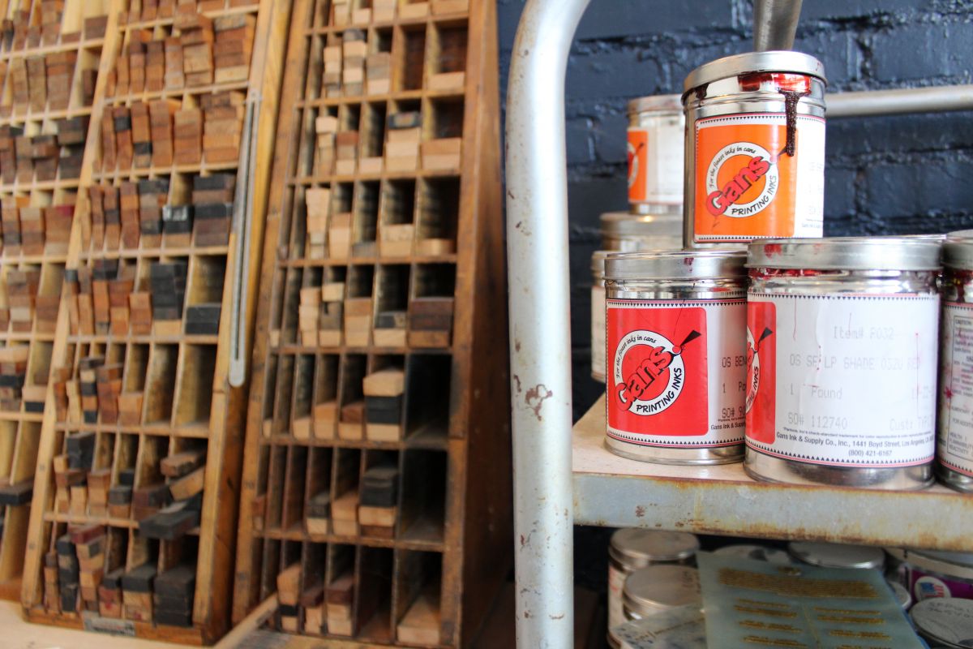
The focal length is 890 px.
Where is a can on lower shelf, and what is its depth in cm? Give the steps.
Position in the image: (842, 360)
Edges: (838, 484), (845, 238)
Size in pixels = sqrt((845 - 838)^2 + (484 - 238)^2) = 246 px
Actual size ≈ 11.2 cm
Distance from the camera = focal length * actual size / size in pixels = 890 * 11.2 / 246 = 40.5 cm
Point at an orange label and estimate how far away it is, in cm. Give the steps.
Position in the image: (758, 178)
Edges: (696, 195), (823, 160)
Size in pixels = sqrt((823 - 696)^2 + (195 - 160)^2) = 132 px
Actual size ≈ 7.2 cm
Distance from the camera = focal length * actual size / size in pixels = 890 * 7.2 / 132 = 48.5 cm
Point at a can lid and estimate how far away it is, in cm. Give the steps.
Position in the image: (847, 254)
Edges: (748, 254), (939, 254)
Size in pixels = 939 - 748 = 191 px
Actual size ≈ 8.5 cm
Distance from the camera = focal length * actual size / size in pixels = 890 * 8.5 / 191 = 39.6 cm
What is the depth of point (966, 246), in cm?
40.2
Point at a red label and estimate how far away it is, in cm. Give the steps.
Position in the image: (760, 371)
Edges: (760, 302), (760, 440)
Size in pixels = 440 - 302 = 138 px
Actual size ≈ 6.7 cm
Distance from the camera = focal length * actual size / size in pixels = 890 * 6.7 / 138 = 43.2 cm
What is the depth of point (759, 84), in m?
0.48
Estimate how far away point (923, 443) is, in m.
0.41
